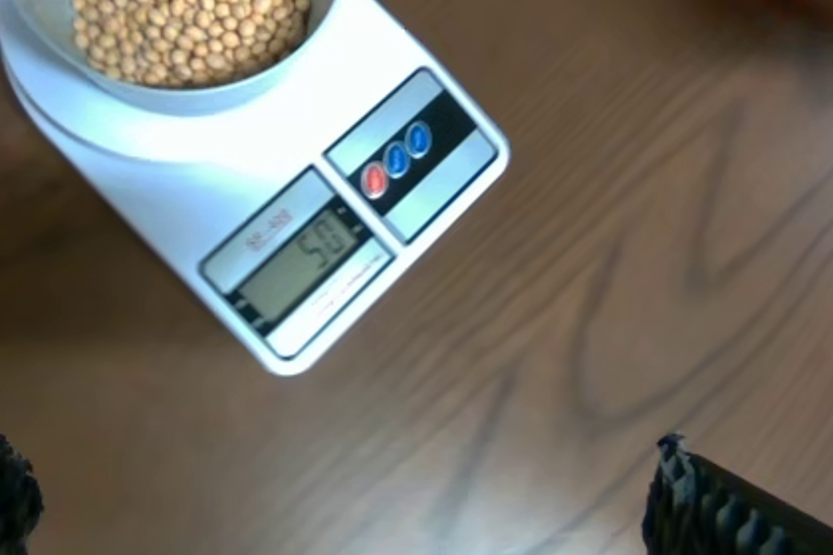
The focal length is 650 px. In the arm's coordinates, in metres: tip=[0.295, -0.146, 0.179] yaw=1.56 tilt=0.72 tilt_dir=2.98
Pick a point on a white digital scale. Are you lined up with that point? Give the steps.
White digital scale: pixel (290, 193)
Where the gripper would land if lowered straight down: (285, 447)
Gap right in the picture: about -0.003 m
Gap up in the picture: about 0.105 m
Picture right, in the arm's axes = (cos(yaw), sin(yaw)) = (cos(1.56), sin(1.56)) = (0.011, 1.000)
Picture up, in the arm's axes = (-sin(yaw), cos(yaw)) = (-1.000, 0.011)
Move = gap right * picture right + gap up * picture up = -0.003 * (0.011, 1.000) + 0.105 * (-1.000, 0.011) = (-0.105, -0.002) m
New position = tip + move = (0.295, -0.146) + (-0.105, -0.002) = (0.190, -0.148) m
Length of the move = sqrt((-0.105)^2 + (-0.002)^2) = 0.105 m
Lined up (within 0.02 m)? 0.105 >= 0.02, so no
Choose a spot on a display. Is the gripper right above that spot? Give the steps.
Display: pixel (312, 252)
Where the gripper would land if lowered straight down: (285, 447)
Gap right in the picture: about 0.008 m
Gap up in the picture: about 0.080 m
Picture right, in the arm's axes = (cos(yaw), sin(yaw)) = (cos(1.56), sin(1.56)) = (0.011, 1.000)
Picture up, in the arm's axes = (-sin(yaw), cos(yaw)) = (-1.000, 0.011)
Move = gap right * picture right + gap up * picture up = 0.008 * (0.011, 1.000) + 0.080 * (-1.000, 0.011) = (-0.080, 0.009) m
New position = tip + move = (0.295, -0.146) + (-0.080, 0.009) = (0.215, -0.137) m
Length of the move = sqrt((-0.080)^2 + 0.009^2) = 0.081 m
Lined up (within 0.02 m)? 0.081 >= 0.02, so no
